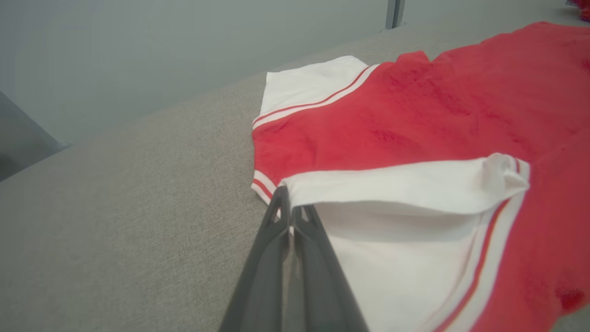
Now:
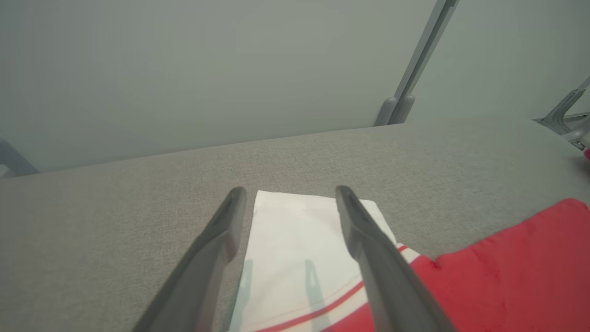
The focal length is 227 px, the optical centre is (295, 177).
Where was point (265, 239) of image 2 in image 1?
[287, 96]
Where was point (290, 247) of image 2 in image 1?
[306, 96]
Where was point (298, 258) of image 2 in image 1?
[313, 99]
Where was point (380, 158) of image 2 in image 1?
[371, 46]
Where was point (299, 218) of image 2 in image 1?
[310, 82]
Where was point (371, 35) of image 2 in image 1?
out of view
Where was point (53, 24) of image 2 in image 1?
[103, 26]
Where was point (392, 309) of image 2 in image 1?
on the gripper
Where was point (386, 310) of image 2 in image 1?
on the gripper
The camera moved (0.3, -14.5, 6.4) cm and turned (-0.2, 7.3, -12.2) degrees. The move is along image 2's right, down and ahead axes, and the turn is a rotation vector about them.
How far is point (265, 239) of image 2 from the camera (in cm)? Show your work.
Match in image 1: (287, 96)
Lens distortion: small
With the camera's turn undone = (287, 96) rotated by (0.2, -7.3, 12.2) degrees = (276, 92)
Disparity in y = 92 − 239 = -147 px
Pixels from centre = 92 − 177 = -85 px
Depth = (focal length × move down − pixels from centre × move ahead) ÷ disparity = (227 × (-14.5) − (-85) × 6.4) ÷ (-147) = (-3291.5 − (-544)) ÷ (-147) = -2747.5 ÷ (-147) = 18.7 cm
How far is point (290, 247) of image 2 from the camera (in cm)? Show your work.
Match in image 1: (306, 96)
Lens distortion: small
With the camera's turn undone = (306, 96) rotated by (0.2, -7.3, 12.2) degrees = (294, 96)
Disparity in y = 96 − 247 = -151 px
Pixels from centre = 96 − 177 = -81 px
Depth = (focal length × move down − pixels from centre × move ahead) ÷ disparity = (227 × (-14.5) − (-81) × 6.4) ÷ (-151) = (-3291.5 − (-518.4)) ÷ (-151) = -2773.1 ÷ (-151) = 18.4 cm
